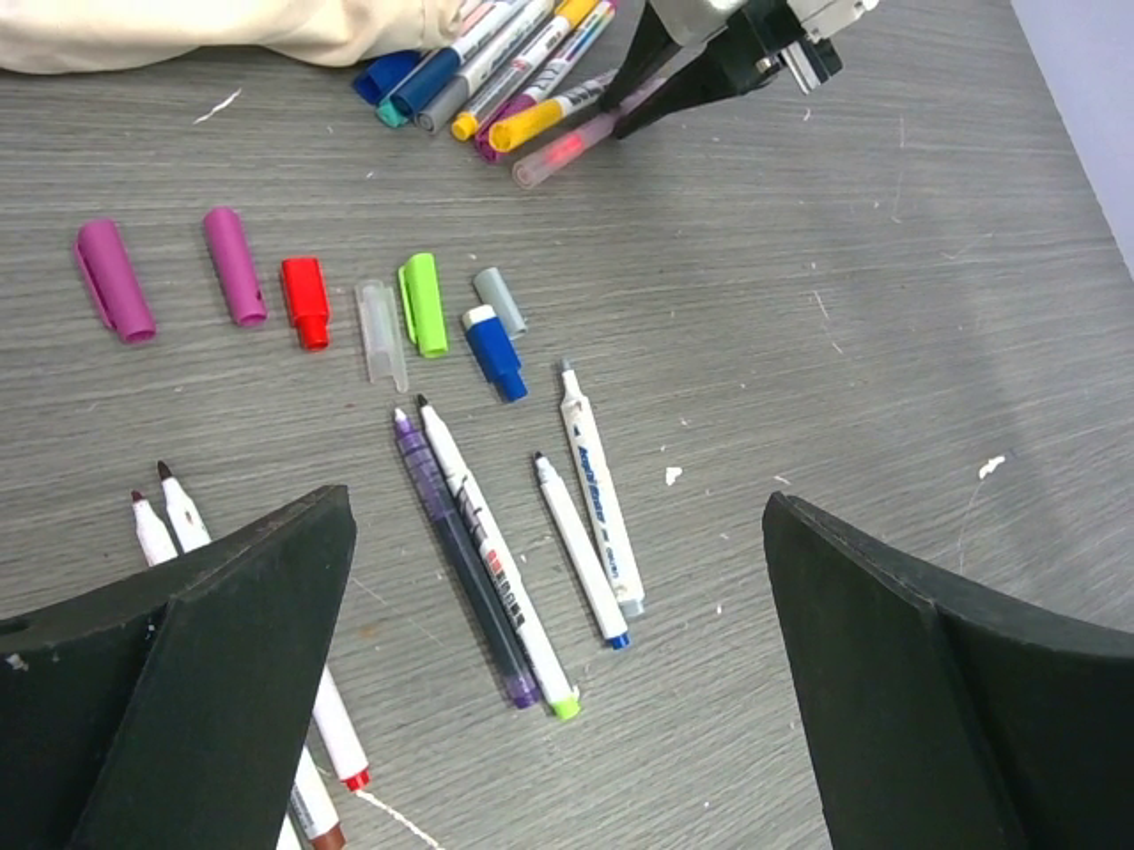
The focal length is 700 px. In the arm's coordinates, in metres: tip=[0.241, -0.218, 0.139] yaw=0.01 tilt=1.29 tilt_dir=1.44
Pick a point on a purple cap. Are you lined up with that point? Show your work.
Purple cap: at (100, 248)
Going straight down, the gripper lands at: (411, 583)
Offset right in the picture ≈ -0.118 m
Offset up in the picture ≈ 0.099 m
Picture right, in the arm's axes = (cos(yaw), sin(yaw)) = (cos(0.01), sin(0.01)) = (1.000, 0.010)
Picture up, in the arm's axes = (-sin(yaw), cos(yaw)) = (-0.010, 1.000)
Move = offset right · picture right + offset up · picture up = -0.118 · (1.000, 0.010) + 0.099 · (-0.010, 1.000) = (-0.119, 0.098) m
Target = tip + move = (0.241, -0.218) + (-0.119, 0.098) = (0.122, -0.120) m
Length of the move = √((-0.119)² + 0.098²) = 0.154 m
Lined up (within 0.02 m)? 0.154 ≥ 0.02, so no
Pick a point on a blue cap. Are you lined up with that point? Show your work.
Blue cap: at (486, 335)
Going straight down, the gripper lands at: (411, 583)
Offset right in the picture ≈ 0.018 m
Offset up in the picture ≈ 0.098 m
Picture right, in the arm's axes = (cos(yaw), sin(yaw)) = (cos(0.01), sin(0.01)) = (1.000, 0.010)
Picture up, in the arm's axes = (-sin(yaw), cos(yaw)) = (-0.010, 1.000)
Move = offset right · picture right + offset up · picture up = 0.018 · (1.000, 0.010) + 0.098 · (-0.010, 1.000) = (0.017, 0.098) m
Target = tip + move = (0.241, -0.218) + (0.017, 0.098) = (0.258, -0.120) m
Length of the move = √(0.017² + 0.098²) = 0.099 m
Lined up (within 0.02 m)? 0.099 ≥ 0.02, so no
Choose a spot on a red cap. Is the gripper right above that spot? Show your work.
Red cap: at (305, 293)
Going straight down, the gripper lands at: (411, 583)
Offset right in the picture ≈ -0.052 m
Offset up in the picture ≈ 0.099 m
Picture right, in the arm's axes = (cos(yaw), sin(yaw)) = (cos(0.01), sin(0.01)) = (1.000, 0.010)
Picture up, in the arm's axes = (-sin(yaw), cos(yaw)) = (-0.010, 1.000)
Move = offset right · picture right + offset up · picture up = -0.052 · (1.000, 0.010) + 0.099 · (-0.010, 1.000) = (-0.053, 0.098) m
Target = tip + move = (0.241, -0.218) + (-0.053, 0.098) = (0.188, -0.120) m
Length of the move = √((-0.053)² + 0.098²) = 0.111 m
Lined up (within 0.02 m)? 0.111 ≥ 0.02, so no
